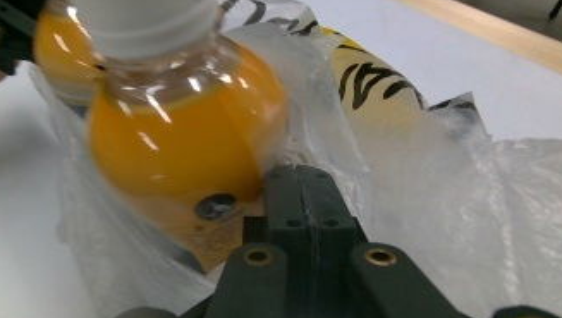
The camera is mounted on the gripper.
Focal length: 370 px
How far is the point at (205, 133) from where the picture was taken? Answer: 3.4 inches.
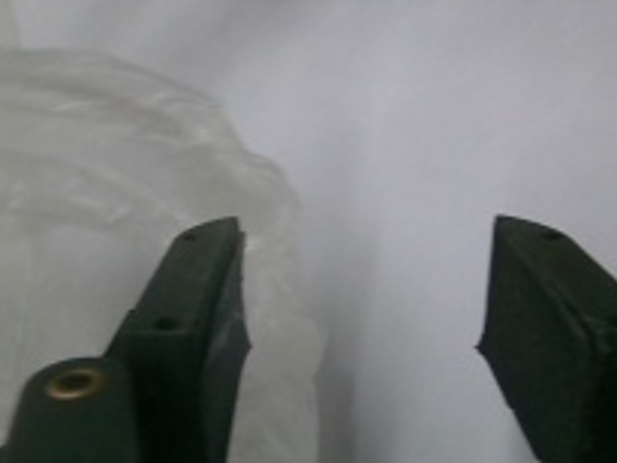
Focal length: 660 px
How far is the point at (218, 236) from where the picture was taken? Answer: 3.7 inches.
